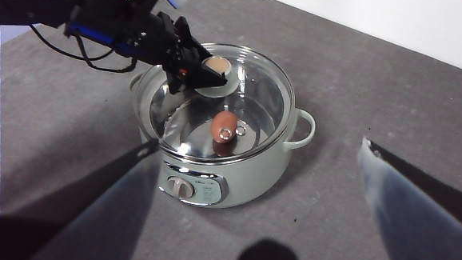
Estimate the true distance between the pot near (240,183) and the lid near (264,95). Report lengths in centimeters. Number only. 16.6
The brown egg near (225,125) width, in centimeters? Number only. 3.9
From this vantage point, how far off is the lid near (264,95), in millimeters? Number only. 616
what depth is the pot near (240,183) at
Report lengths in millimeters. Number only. 504
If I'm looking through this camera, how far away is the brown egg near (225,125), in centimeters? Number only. 56.6
